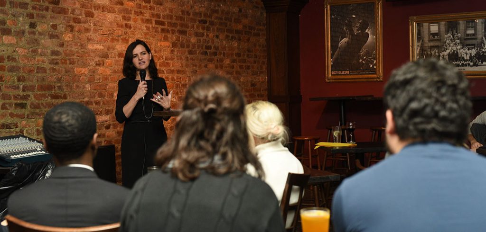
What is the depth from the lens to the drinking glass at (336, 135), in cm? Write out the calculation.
Edge pixels: (336, 126), (337, 142)
Actual size across the line of sight: about 16.5 cm
Apparent size = sqrt((337 - 336)^2 + (142 - 126)^2) = 16 px
Focal length: about 580 px
Depth = focal length * actual size / apparent size = 580 * 16.5 / 16 = 598.1 cm
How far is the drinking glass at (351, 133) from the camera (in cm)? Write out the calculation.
Edge pixels: (351, 121), (351, 143)
Actual size across the line of sight: about 21.9 cm
Apparent size = 143 - 121 = 22 px
Depth = focal length * actual size / apparent size = 580 * 21.9 / 22 = 577.4 cm
